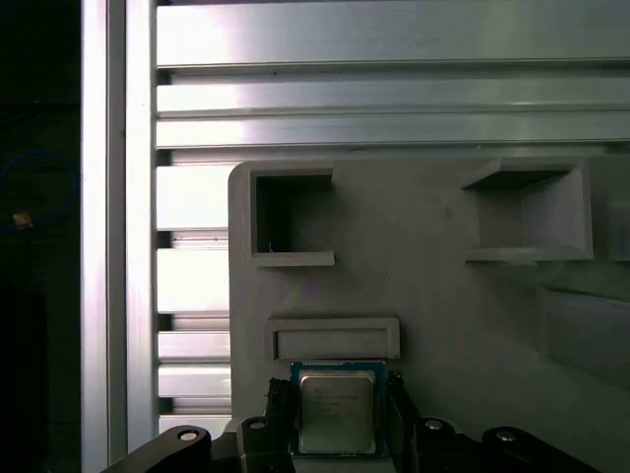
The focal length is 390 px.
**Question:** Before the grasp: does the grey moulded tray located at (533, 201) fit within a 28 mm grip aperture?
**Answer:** no

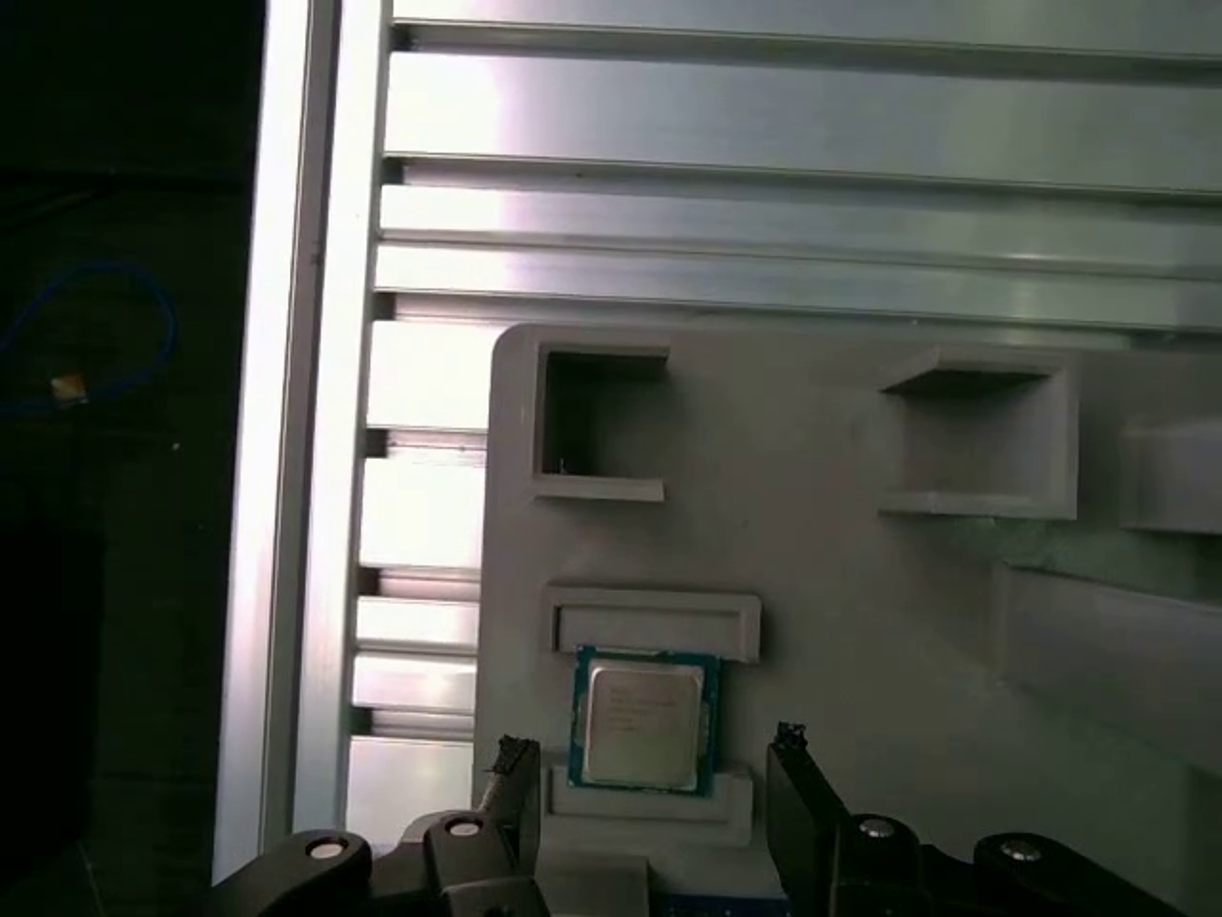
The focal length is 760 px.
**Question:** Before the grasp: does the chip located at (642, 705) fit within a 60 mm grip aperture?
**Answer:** yes

